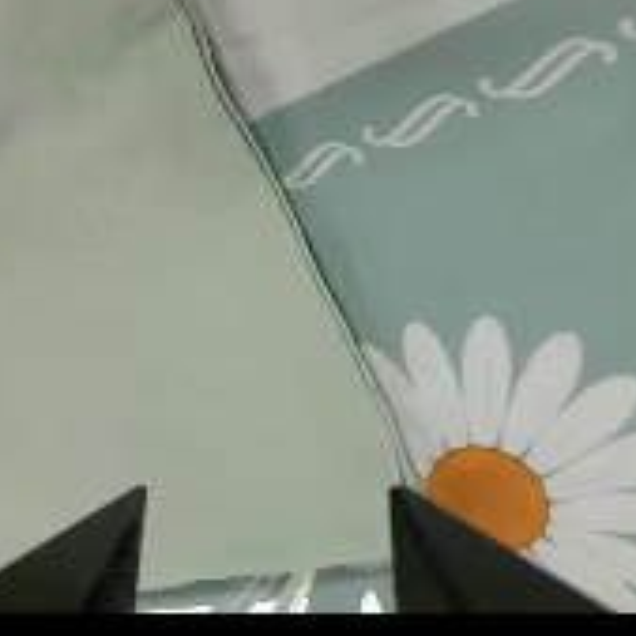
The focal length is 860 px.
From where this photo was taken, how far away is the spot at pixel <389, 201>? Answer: approximately 25.1 centimetres
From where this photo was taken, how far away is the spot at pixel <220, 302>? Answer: approximately 28.8 centimetres
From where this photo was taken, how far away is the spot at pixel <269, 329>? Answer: approximately 28.3 centimetres
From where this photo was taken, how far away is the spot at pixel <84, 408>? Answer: approximately 33.2 centimetres
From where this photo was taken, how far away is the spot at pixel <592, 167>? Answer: approximately 22.6 centimetres
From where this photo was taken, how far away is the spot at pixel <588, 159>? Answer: approximately 22.6 centimetres
